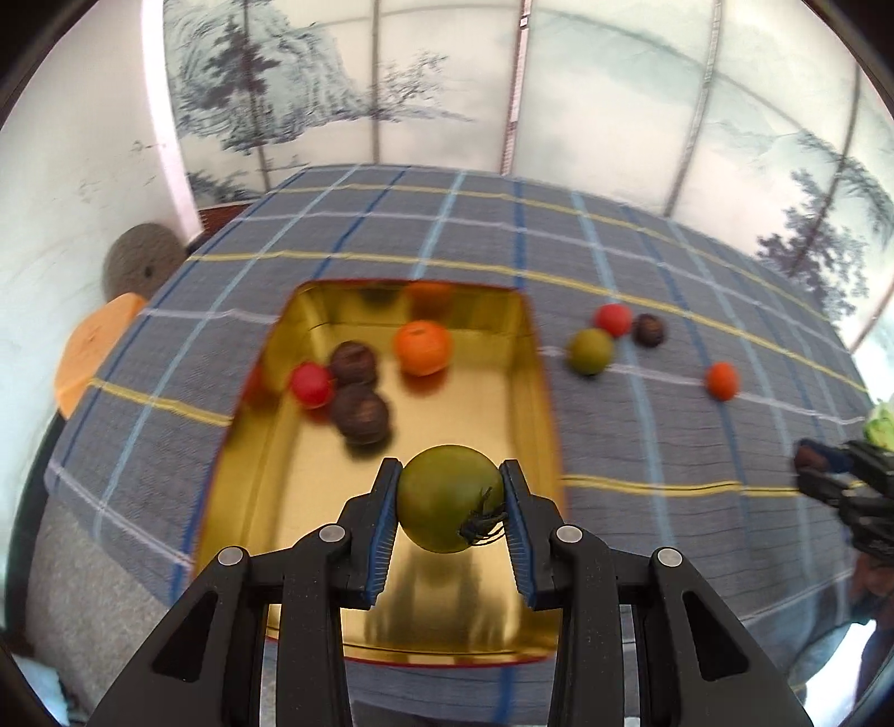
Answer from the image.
- Which one, the red tomato at (616, 319) or the orange at (423, 344), is not the leftmost of the two?
- the red tomato
- In the picture, if the dark fruit at (358, 412) slid a little to the left, would the sideways gap between the dark fruit at (358, 412) and the green fruit at (591, 349) widen?
- yes
- When the red tomato at (616, 319) is pulled away from the dark fruit at (358, 412), which side of the red tomato at (616, 319) goes last, right or left?
- left
